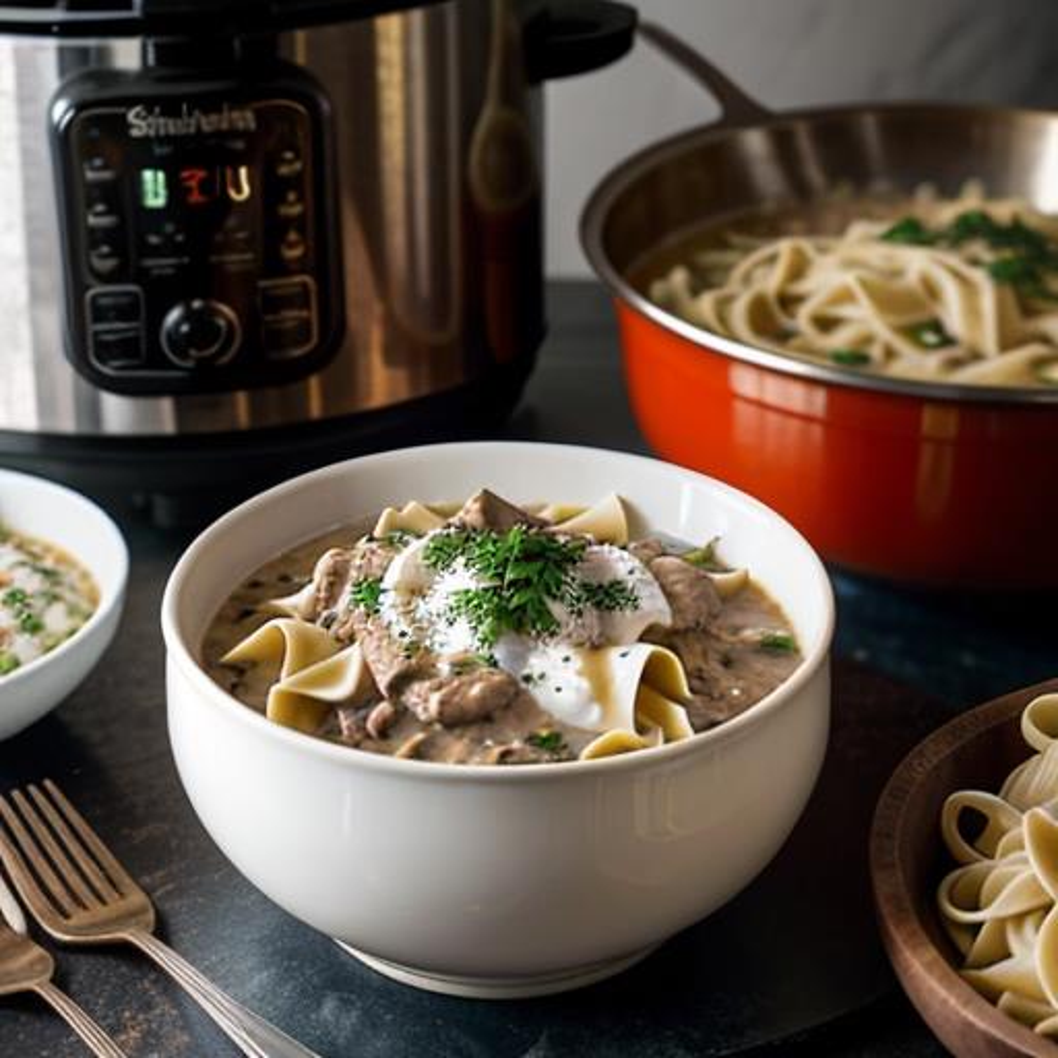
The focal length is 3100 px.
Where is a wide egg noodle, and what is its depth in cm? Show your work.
Location: (304, 672)
Endpoints: (242, 641), (364, 701)
Apparent size = √((364 - 242)² + (701 - 641)²) = 136 px
Physical size ≈ 3.3 cm
Depth = focal length × physical size / apparent size = 3100 × 3.3 / 136 = 75.2 cm
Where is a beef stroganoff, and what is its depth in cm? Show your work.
Location: (501, 637)
Endpoints: (207, 633), (794, 641)
Apparent size = √((794 - 207)² + (641 - 633)²) = 587 px
Physical size ≈ 14.2 cm
Depth = focal length × physical size / apparent size = 3100 × 14.2 / 587 = 75.0 cm
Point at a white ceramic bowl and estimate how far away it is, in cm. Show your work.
Location: (496, 827)
Endpoints: (174, 753), (819, 759)
Apparent size = √((819 - 174)² + (759 - 753)²) = 645 px
Physical size ≈ 14.9 cm
Depth = focal length × physical size / apparent size = 3100 × 14.9 / 645 = 71.6 cm
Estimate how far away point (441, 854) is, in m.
0.700
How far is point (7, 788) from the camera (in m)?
0.843
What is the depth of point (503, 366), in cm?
99.2
